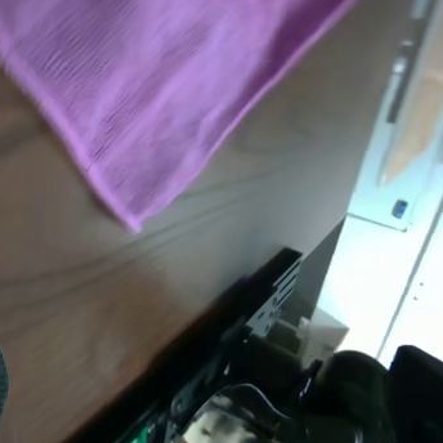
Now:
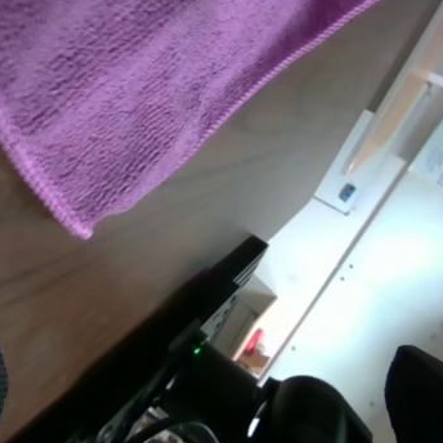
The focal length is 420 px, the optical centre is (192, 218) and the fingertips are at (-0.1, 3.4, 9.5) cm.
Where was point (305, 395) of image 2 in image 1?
[347, 362]
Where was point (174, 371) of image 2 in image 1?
[228, 358]
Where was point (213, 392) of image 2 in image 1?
[265, 374]
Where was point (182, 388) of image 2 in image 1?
[237, 372]
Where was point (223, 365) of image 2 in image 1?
[271, 351]
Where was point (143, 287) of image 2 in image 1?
[190, 286]
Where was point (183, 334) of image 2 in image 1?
[232, 328]
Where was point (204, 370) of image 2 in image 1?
[254, 358]
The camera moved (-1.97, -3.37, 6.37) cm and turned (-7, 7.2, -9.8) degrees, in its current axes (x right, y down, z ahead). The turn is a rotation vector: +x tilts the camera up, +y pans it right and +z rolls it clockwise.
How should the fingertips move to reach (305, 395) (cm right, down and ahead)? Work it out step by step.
In image 1: (347, 362)
Lens distortion: small
With the camera's turn undone = (347, 362) rotated by (7, -7.2, 9.8) degrees = (265, 321)
Parallax in y = 321 - 395 = -74 px
Pixels from centre = 321 - 218 = 103 px
Depth = (focal length * move down - pixels from centre * move ahead) / parallax = (420 * (-3.37) - 103 * 6.37) / (-74) = (-1415.4 - 656.11) / (-74) = -2071.51 / (-74) = 28.0 cm
Right of the camera: about 7.7 cm
Down from the camera: about 12.0 cm
From the fingertips = (right, down, depth) - fingertips = (7.7, 12.0, 28.0) - (-0.1, 3.4, 9.5) = (7.8, 8.6, 18.5) cm
Would the fingertips close on that exact spot? no
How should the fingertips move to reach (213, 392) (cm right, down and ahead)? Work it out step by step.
In image 1: (265, 374)
Lens distortion: small
With the camera's turn undone = (265, 374) rotated by (7, -7.2, 9.8) degrees = (188, 322)
Parallax in y = 322 - 392 = -70 px
Pixels from centre = 322 - 218 = 104 px
Depth = (focal length * move down - pixels from centre * move ahead) / parallax = (420 * (-3.37) - 104 * 6.37) / (-70) = (-1415.4 - 662.48) / (-70) = -2077.88 / (-70) = 29.7 cm
Right of the camera = (x - centre x) * depth / focal length = (213 - 192) * 29.7 / 420 = 1.5 cm
Down from the camera = (y - centre y) * depth / focal length = (392 - 218) * 29.7 / 420 = 12.3 cm
From the fingertips = (right, down, depth) - fingertips = (1.5, 12.3, 29.7) - (-0.1, 3.4, 9.5) = (1.6, 8.9, 20.2) cm
Would the fingertips close on that exact spot? no
